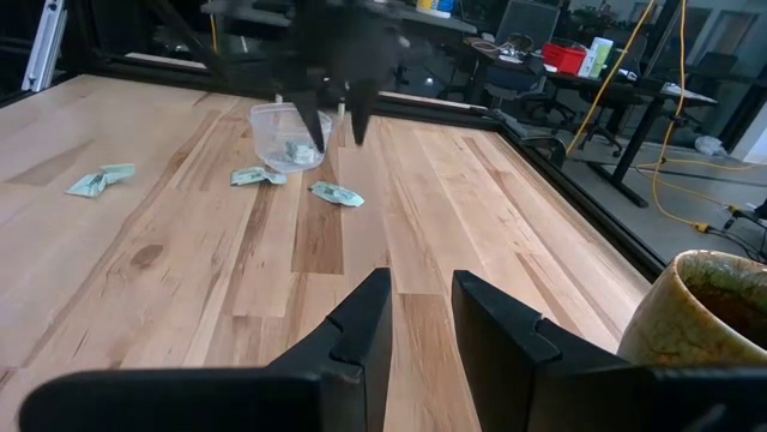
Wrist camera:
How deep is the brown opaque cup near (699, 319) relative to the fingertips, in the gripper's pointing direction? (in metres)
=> The brown opaque cup near (699, 319): 0.05 m.
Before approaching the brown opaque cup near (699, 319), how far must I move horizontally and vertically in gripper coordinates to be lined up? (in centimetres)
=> The gripper should go 13 cm right and 5 cm down.
